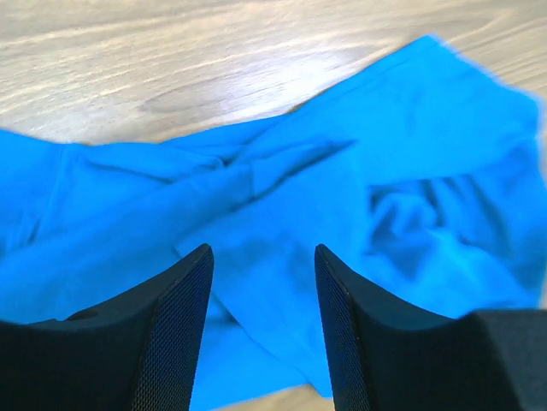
I need to move sideways to line up with the cloth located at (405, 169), and the move is 3.5 in to the right.
Only counting the approach direction, the cloth is forward of the fingertip plane by 2.9 in.
